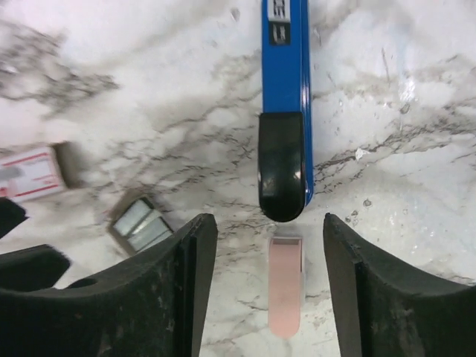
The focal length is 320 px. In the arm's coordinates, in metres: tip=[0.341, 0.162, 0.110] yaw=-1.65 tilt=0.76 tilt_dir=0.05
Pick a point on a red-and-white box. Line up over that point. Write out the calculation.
Red-and-white box: at (22, 178)
Going straight down, the gripper lands at: (278, 205)
Offset right in the picture: about -0.208 m
Offset up in the picture: about 0.011 m
Picture right, in the arm's axes = (cos(yaw), sin(yaw)) = (cos(-1.65), sin(-1.65)) = (-0.079, -0.997)
Picture up, in the arm's axes = (-sin(yaw), cos(yaw)) = (0.997, -0.079)
Move = offset right * picture right + offset up * picture up = -0.208 * (-0.079, -0.997) + 0.011 * (0.997, -0.079) = (0.027, 0.207) m
Target = tip + move = (0.341, 0.162) + (0.027, 0.207) = (0.368, 0.369) m
Distance to move = sqrt(0.027^2 + 0.207^2) = 0.209 m
Lined up before moving (within 0.02 m)? 0.209 >= 0.02, so no
